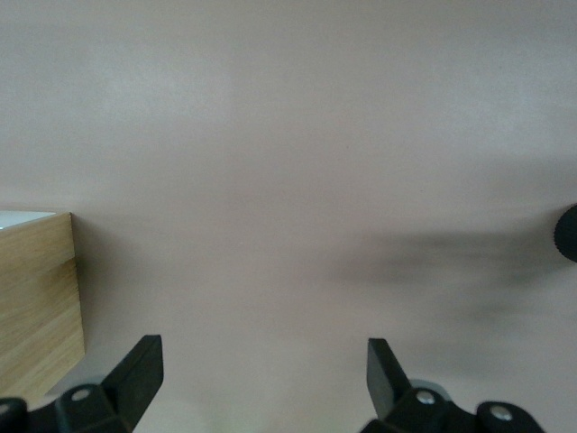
Input: Estimate how far from the lens the surface at (450, 109) is. I need it in inches.
Output: ~19 inches
Input: Measure how far the surface at (455, 356) and the surface at (188, 239) are from each other. I need it in inches.
Output: ~19 inches
Input: If I'm looking through this camera, how far away is the cabinet at (37, 298)? I need it in inches.
Output: ~19 inches
Input: For my depth test, please say which of the surface at (455, 356) and the surface at (480, 77) is the farther object.
Output: the surface at (455, 356)
Input: If you measured straight from the surface at (450, 109) to the cabinet at (37, 298) with a ruler, what would you get? I need it in inches.
Output: ~25 inches
Input: Depth to the surface at (535, 248), please. I need it in inches.
Output: ~21 inches
Input: What's the depth to the surface at (188, 239)? I need it in inches.
Output: ~22 inches
